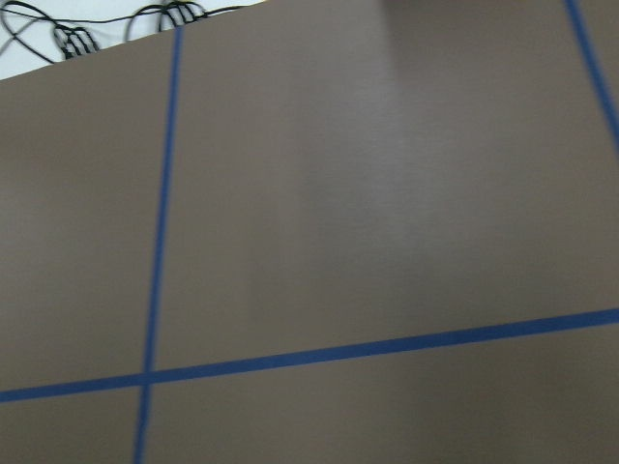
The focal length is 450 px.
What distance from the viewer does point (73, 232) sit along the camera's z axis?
1.439 ft

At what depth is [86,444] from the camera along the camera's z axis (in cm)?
35.9

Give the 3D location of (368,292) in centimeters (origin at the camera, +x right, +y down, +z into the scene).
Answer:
(4.7, 5.0, 35.7)

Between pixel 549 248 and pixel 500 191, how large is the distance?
0.191 feet

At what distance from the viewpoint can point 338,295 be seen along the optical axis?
0.36 meters

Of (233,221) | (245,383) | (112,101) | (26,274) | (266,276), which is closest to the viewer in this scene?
(245,383)

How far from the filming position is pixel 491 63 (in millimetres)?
407

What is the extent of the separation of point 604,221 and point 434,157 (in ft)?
0.45

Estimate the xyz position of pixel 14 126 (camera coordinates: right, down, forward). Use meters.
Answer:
(-0.340, -0.120, 0.510)

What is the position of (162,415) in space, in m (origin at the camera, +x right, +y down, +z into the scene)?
(-0.117, 0.147, 0.355)

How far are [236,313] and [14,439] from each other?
215 mm

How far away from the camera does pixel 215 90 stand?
46.5 cm

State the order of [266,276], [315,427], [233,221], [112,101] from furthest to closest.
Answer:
1. [112,101]
2. [233,221]
3. [266,276]
4. [315,427]

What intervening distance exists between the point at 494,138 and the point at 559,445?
9.34 inches

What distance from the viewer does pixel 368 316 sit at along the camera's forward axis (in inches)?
13.78

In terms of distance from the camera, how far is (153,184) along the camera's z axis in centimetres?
43.9

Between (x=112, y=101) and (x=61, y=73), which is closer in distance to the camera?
(x=112, y=101)

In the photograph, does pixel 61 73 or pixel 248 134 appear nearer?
pixel 248 134

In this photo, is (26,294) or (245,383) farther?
(26,294)

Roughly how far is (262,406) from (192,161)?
9.35 inches

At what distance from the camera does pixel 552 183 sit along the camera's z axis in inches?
14.04

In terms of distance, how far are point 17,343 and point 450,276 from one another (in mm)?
387

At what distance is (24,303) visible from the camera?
1.381 feet
